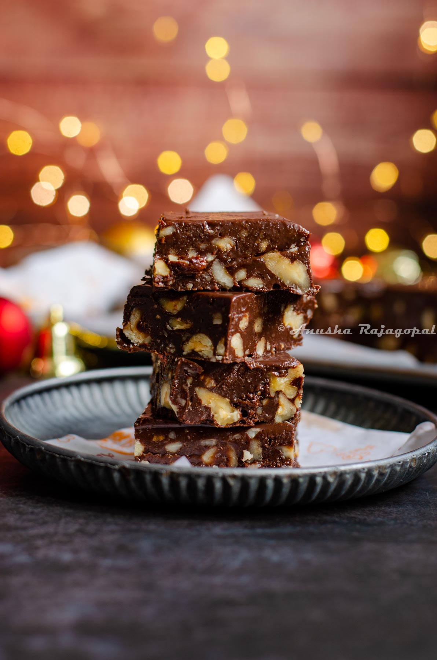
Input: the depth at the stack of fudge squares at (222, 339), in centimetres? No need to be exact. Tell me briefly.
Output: 31 centimetres.
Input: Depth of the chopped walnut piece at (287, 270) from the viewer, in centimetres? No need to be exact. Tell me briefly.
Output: About 33 centimetres from the camera.
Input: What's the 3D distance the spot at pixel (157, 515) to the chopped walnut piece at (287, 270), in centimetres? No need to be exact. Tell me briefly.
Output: 9 centimetres
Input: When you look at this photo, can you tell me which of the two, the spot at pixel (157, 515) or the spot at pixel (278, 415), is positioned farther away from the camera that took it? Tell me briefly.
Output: My answer is the spot at pixel (278, 415).
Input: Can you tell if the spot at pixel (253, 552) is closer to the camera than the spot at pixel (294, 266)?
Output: yep
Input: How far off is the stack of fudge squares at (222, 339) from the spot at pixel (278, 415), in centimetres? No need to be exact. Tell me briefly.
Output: Looks like 4 centimetres.
